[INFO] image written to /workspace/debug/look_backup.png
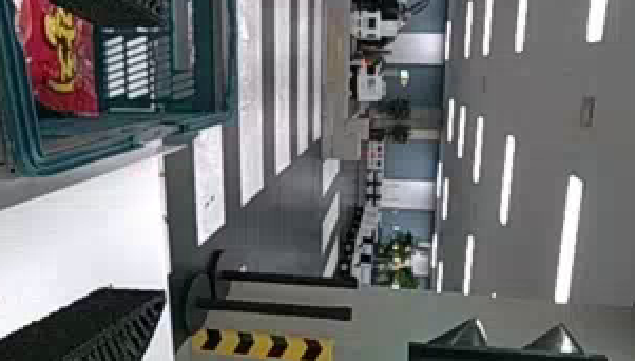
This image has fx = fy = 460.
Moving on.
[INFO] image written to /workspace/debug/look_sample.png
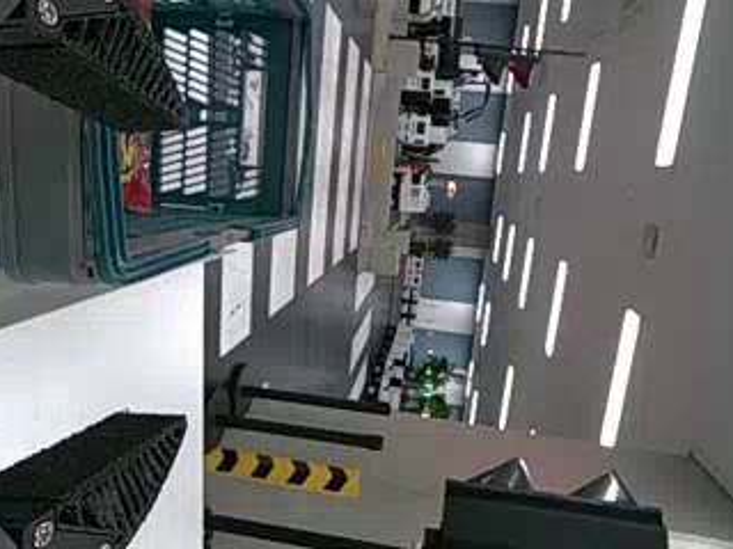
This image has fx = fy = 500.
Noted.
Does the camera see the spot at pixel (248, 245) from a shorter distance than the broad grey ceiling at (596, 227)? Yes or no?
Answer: Yes.
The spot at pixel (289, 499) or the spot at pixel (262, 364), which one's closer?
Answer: The spot at pixel (289, 499).
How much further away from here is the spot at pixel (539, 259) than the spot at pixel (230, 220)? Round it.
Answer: 7.3 metres.
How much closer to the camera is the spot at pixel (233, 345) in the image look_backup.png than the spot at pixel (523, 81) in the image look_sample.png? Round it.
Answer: 3.4 metres.
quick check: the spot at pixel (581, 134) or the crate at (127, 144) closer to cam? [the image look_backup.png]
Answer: The crate at (127, 144).
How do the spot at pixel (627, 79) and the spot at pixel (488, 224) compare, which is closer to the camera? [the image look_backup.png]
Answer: The spot at pixel (627, 79).
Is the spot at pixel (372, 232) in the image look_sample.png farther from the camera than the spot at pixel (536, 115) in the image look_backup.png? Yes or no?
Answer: Yes.
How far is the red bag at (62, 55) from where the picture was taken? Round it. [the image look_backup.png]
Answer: 0.4 metres.
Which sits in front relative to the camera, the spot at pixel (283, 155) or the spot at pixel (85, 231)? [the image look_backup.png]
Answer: The spot at pixel (85, 231).
